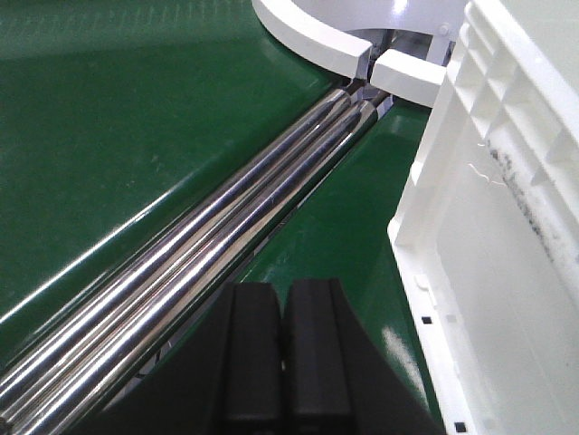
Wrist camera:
Q1. Could you tell me how far apart the surface at [446, 377] and the large white ribbed plastic crate at [488, 227] really are?
A1. Measured point to point, the surface at [446, 377] and the large white ribbed plastic crate at [488, 227] are 11.9 centimetres apart.

Q2. Estimate the distance from the camera to the large white ribbed plastic crate at [488, 227].
A2. The large white ribbed plastic crate at [488, 227] sits 26.8 centimetres from the camera.

Q3. dist the surface at [184, 115] to the surface at [224, 323]?
A3. As the crow flies, the surface at [184, 115] to the surface at [224, 323] is 46.8 centimetres.

Q4. Which is the more faraway one, the surface at [235, 314] or the surface at [70, 229]?
A4. Checking the surface at [235, 314] against the surface at [70, 229], the farther from the camera turns out to be the surface at [70, 229].

Q5. Is the surface at [224, 323] farther from the camera than the surface at [446, 377], or is it the other way around?
A5. Measured from the camera, the farther of the surface at [224, 323] and the surface at [446, 377] is the surface at [446, 377].

